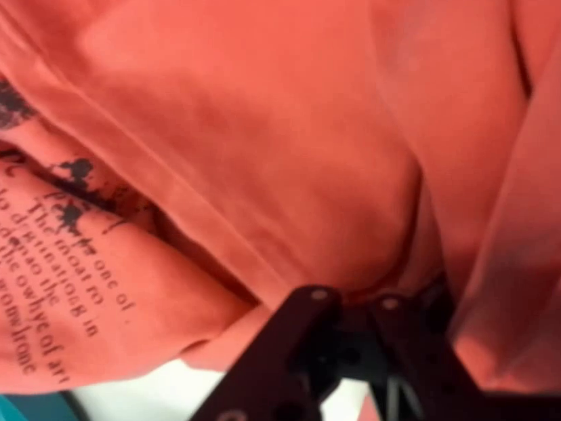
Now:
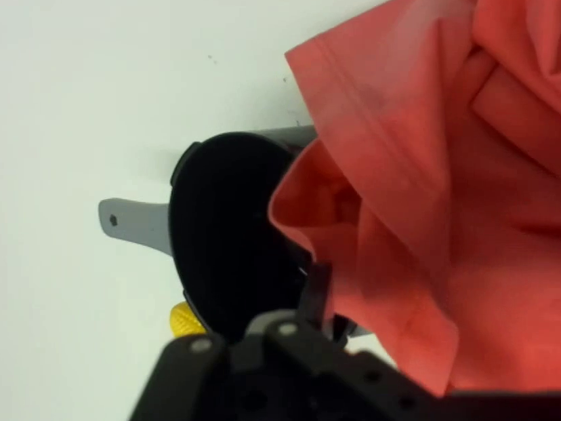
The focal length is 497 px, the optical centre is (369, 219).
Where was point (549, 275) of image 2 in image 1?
out of view
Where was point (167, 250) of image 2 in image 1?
out of view
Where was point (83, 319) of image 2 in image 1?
out of view
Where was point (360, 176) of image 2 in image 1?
out of view
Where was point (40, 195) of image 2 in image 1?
out of view
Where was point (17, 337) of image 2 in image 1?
out of view
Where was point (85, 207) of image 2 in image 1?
out of view
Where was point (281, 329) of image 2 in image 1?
on the gripper
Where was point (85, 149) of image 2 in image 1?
out of view
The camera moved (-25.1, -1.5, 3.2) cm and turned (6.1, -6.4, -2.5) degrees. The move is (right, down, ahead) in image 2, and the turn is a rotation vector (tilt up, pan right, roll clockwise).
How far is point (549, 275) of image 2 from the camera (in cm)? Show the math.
Same point in image 1: out of view, so can't triangulate
Depth ≈ 18.7 cm
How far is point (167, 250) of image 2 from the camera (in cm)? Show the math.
Same point in image 1: out of view, so can't triangulate
Depth ≈ 27.2 cm
